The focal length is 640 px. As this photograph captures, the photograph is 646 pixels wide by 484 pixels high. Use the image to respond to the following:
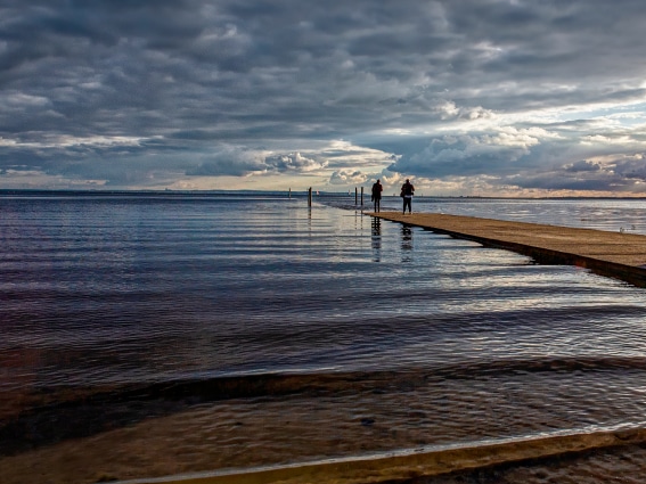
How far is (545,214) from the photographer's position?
43.9m

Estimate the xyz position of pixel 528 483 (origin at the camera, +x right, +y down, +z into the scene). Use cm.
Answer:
(98, 114, 301)

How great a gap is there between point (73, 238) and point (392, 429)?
67.7ft

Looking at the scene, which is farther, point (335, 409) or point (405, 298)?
point (405, 298)

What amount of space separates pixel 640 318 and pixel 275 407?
4.73 metres

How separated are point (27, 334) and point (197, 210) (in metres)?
49.7

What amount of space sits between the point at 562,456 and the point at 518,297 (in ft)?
18.5

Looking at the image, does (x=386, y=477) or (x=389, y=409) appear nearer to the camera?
(x=386, y=477)

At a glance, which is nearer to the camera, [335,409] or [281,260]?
[335,409]

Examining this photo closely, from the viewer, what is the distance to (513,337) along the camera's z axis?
6179 mm

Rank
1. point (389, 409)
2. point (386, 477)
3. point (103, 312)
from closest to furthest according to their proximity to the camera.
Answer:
1. point (386, 477)
2. point (389, 409)
3. point (103, 312)

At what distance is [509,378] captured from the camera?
4757 millimetres

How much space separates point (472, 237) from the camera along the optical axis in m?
19.7

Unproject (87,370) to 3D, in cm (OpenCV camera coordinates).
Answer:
(-189, 104, 555)

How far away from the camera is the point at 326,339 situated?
641 centimetres

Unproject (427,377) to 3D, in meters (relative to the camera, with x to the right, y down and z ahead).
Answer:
(0.80, 1.03, 4.86)

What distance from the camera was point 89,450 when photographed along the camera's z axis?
3.78m

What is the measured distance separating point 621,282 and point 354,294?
4487 mm

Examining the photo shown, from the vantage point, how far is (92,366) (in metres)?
5.69

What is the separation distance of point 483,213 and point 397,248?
109 ft

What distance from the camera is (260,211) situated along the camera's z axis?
51.4 meters

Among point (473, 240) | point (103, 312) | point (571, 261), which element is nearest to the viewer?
point (103, 312)

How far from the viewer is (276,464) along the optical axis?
337 cm
